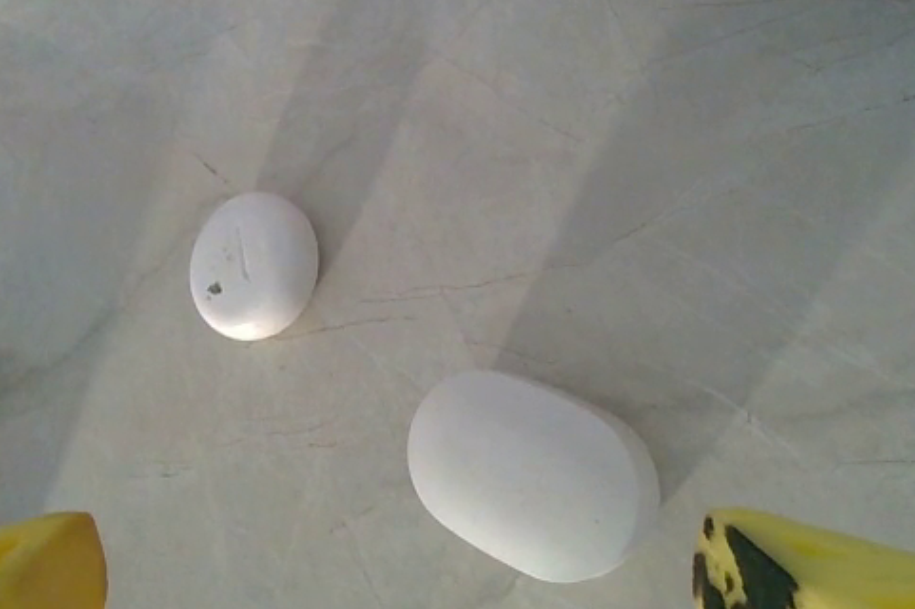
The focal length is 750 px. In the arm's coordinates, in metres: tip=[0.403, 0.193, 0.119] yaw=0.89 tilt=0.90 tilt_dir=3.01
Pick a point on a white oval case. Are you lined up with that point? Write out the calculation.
White oval case: at (531, 476)
Spot straight below the gripper: (605, 518)
Error right in the image ≈ -0.015 m
Error up in the image ≈ 0.009 m
Image right, in the arm's axes = (cos(yaw), sin(yaw)) = (cos(0.89), sin(0.89)) = (0.629, 0.777)
Image up, in the arm's axes = (-sin(yaw), cos(yaw)) = (-0.777, 0.629)
Move = error right × image right + error up × image up = -0.015 × (0.629, 0.777) + 0.009 × (-0.777, 0.629) = (-0.016, -0.006) m
Goal = tip + move = (0.403, 0.193) + (-0.016, -0.006) = (0.387, 0.187) m
Length of the move = √((-0.016)² + (-0.006)²) = 0.017 m
Lined up (within 0.02 m)? 0.017 < 0.02, so yes
